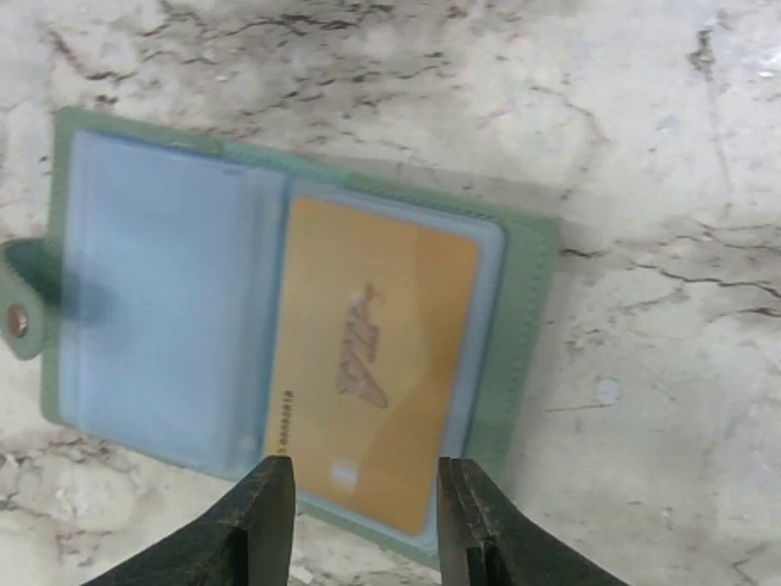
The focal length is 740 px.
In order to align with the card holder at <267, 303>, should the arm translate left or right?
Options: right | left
left
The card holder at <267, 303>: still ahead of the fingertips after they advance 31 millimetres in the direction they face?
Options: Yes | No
Yes
